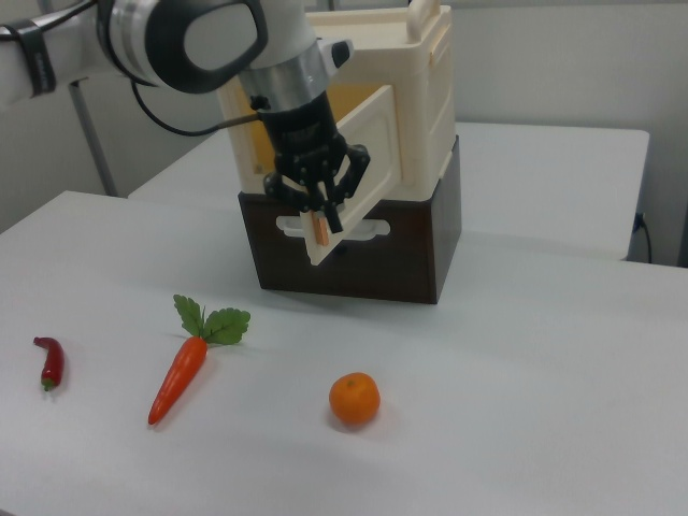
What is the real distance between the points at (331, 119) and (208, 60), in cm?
17.2
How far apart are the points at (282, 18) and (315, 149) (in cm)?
14.0
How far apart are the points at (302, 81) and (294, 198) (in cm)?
15.1
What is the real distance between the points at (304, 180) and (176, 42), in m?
0.229
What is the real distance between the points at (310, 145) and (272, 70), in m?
0.092
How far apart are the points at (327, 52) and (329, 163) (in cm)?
11.9
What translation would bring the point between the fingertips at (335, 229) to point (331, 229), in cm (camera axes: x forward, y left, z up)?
-1.4, 0.5, -0.1
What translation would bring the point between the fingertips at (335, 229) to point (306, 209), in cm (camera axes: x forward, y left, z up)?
-4.0, 3.3, 2.2
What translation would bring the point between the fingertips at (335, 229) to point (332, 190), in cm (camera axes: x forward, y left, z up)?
-5.1, 0.3, 4.2
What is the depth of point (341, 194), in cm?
76.0
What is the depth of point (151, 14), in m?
0.540
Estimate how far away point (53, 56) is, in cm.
59.0
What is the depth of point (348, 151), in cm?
73.3
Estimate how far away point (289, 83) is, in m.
0.636
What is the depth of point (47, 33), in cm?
58.3
